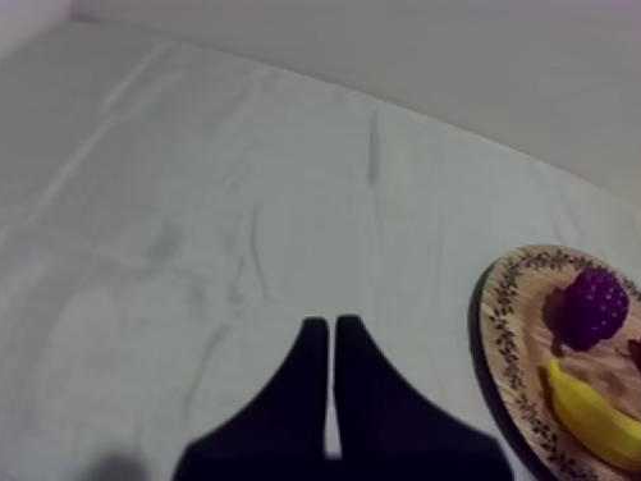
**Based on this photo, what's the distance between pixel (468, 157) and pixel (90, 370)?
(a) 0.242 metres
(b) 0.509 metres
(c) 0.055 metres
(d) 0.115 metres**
b

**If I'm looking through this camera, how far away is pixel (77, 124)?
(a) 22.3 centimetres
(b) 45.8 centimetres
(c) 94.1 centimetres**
b

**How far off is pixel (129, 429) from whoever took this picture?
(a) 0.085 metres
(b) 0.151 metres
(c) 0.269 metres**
c

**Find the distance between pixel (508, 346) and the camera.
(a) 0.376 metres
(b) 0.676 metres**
a

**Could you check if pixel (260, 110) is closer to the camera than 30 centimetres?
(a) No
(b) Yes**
a

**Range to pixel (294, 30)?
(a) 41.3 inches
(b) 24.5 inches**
b

